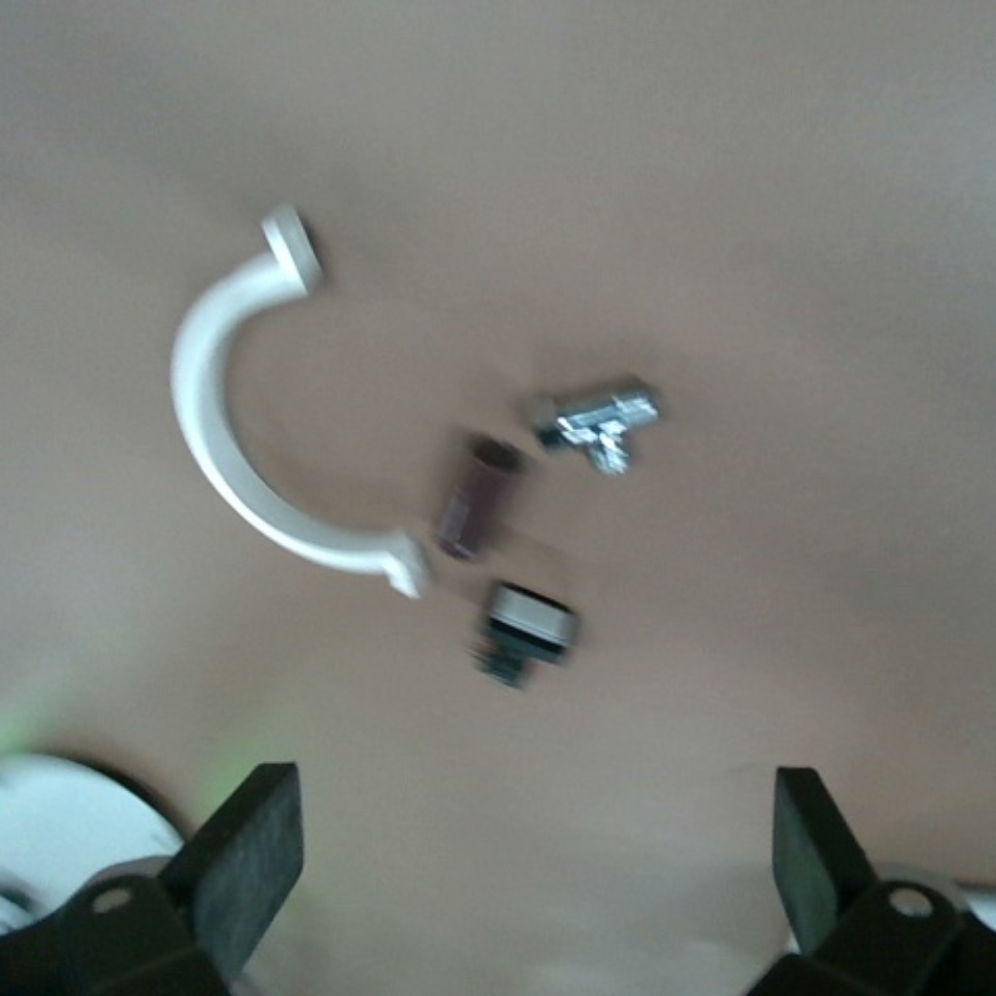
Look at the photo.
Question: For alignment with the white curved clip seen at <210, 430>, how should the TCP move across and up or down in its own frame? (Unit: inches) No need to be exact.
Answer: 7 in to the left; 3 in up

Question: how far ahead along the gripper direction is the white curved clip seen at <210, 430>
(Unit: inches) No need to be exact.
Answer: ~10 in

